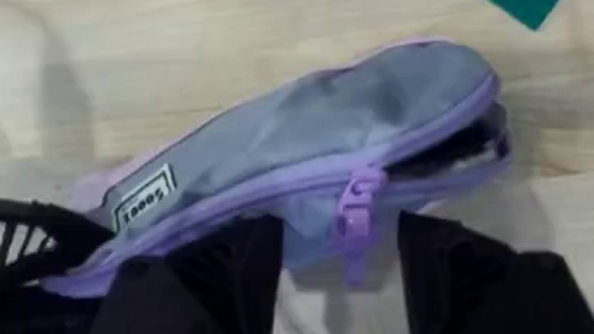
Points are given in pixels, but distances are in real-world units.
**Question:** how far between the spot at (398, 135) and the spot at (522, 208)
Round it.
**Answer:** ~11 centimetres

**Question:** how far between the spot at (25, 188) and the spot at (587, 209)
Round it.
**Answer:** ~31 centimetres

**Question:** how far between the spot at (586, 157) and the spot at (555, 106)
Round it.
**Answer:** ~3 centimetres

**Question:** Less than 50 centimetres from the camera: is that where the spot at (555, 106) is?
**Answer:** yes

**Question:** which of the spot at (522, 208) and the spot at (47, 29) does the camera see from farther away
**Answer:** the spot at (47, 29)

**Question:** The spot at (398, 135) and the spot at (586, 157): which is further from the camera?
**Answer:** the spot at (586, 157)

